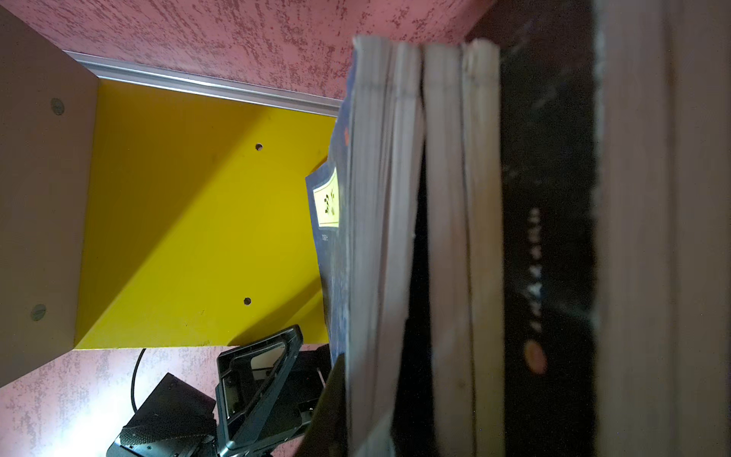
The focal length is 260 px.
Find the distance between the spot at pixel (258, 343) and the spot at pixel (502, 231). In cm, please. 20.8
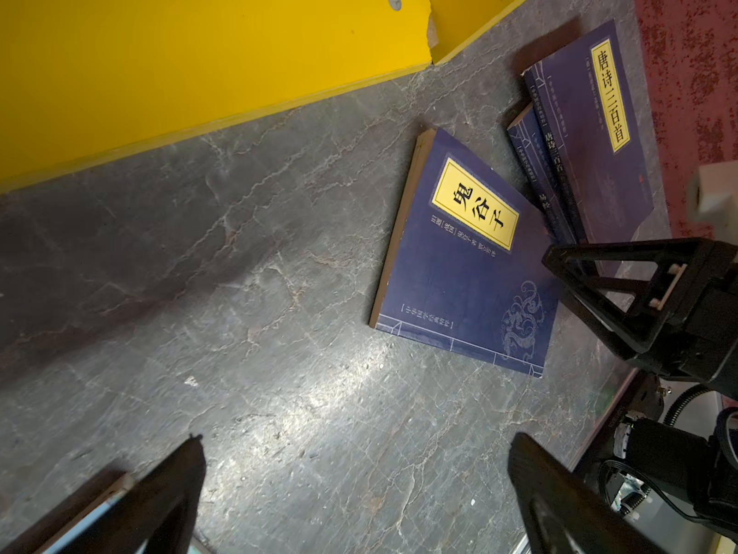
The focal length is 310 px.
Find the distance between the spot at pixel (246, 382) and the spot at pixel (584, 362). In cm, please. 34.4
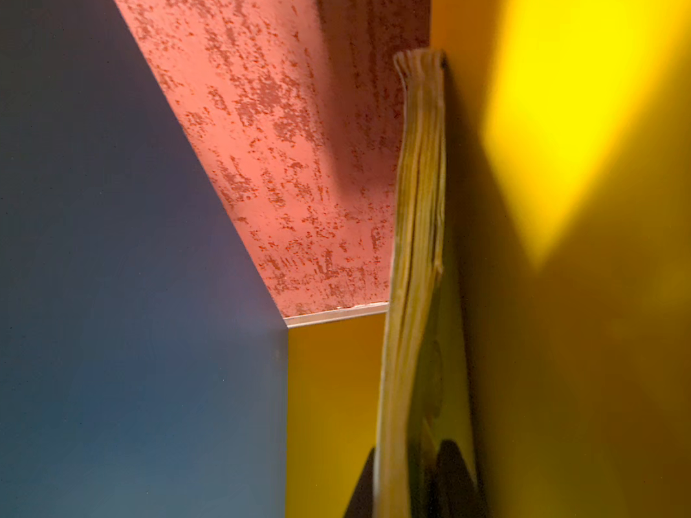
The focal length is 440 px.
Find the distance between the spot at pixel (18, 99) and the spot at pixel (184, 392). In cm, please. 12.0
